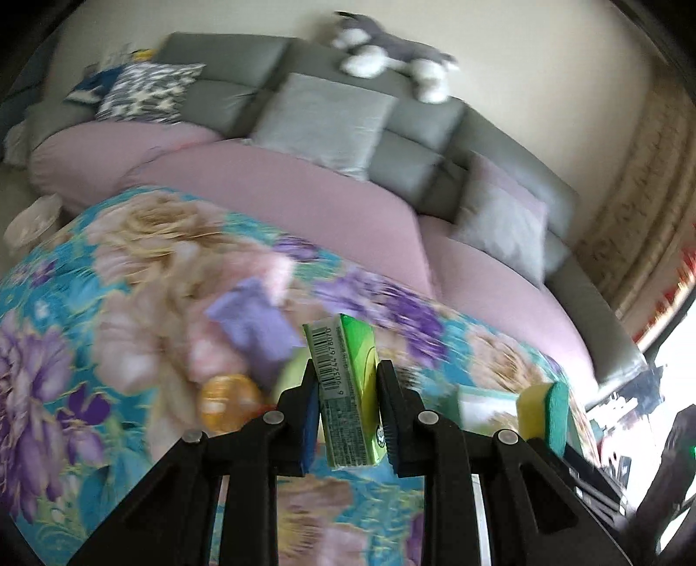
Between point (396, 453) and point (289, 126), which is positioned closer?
point (396, 453)

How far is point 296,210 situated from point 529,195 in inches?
35.08

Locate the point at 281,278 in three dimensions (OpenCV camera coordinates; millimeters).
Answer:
(-66, -22, 264)

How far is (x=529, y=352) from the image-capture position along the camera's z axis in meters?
0.460

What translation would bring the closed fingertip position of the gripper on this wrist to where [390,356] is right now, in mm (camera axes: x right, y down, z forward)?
(53, 32, 182)

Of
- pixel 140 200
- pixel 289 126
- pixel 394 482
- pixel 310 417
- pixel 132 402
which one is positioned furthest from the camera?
pixel 289 126

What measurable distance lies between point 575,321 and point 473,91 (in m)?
1.108

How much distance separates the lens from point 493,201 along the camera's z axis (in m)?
0.740

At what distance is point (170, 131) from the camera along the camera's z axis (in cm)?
60.7

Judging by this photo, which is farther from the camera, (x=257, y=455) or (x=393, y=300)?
(x=393, y=300)

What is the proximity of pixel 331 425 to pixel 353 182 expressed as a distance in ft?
2.400

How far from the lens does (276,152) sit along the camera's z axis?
2.205 ft

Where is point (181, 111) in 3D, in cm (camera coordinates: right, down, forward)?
(-67.1, -76.5, 72.5)

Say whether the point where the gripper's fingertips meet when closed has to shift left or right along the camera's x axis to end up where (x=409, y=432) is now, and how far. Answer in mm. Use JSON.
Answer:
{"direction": "right", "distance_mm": 20}

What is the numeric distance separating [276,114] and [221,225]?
575 millimetres

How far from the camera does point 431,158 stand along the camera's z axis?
34.40 inches

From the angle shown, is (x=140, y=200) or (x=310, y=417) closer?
(x=310, y=417)

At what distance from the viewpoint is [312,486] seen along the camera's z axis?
17.7cm

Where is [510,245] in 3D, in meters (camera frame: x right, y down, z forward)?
(0.533, -0.177, 0.745)

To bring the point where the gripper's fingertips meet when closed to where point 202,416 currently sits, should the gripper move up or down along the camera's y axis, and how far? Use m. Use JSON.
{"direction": "down", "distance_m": 0.054}

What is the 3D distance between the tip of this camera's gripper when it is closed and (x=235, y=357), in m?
0.126

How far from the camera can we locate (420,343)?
0.349 m

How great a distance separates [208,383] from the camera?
183 millimetres

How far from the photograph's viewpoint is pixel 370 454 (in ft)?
0.296

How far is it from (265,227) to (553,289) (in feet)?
3.898

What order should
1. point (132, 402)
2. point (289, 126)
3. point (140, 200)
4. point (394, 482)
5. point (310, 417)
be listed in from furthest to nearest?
1. point (289, 126)
2. point (140, 200)
3. point (394, 482)
4. point (132, 402)
5. point (310, 417)

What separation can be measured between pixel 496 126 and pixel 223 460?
4.751 feet
